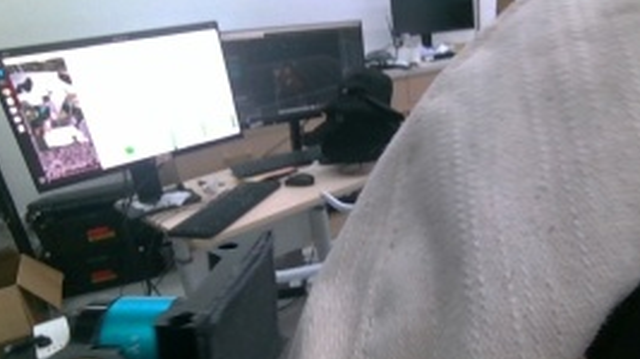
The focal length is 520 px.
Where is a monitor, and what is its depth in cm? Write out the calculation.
Position in the image: (116, 99)
Edge pixels: (16, 134), (232, 105)
Apparent span = sqrt((232 - 16)^2 + (134 - 105)^2) = 218 px
True span ≈ 59.0 cm
Depth = focal length * true span / apparent span = 520 * 59.0 / 218 = 140.7 cm
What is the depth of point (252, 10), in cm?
279.0
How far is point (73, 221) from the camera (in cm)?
241.4
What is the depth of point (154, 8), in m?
2.558
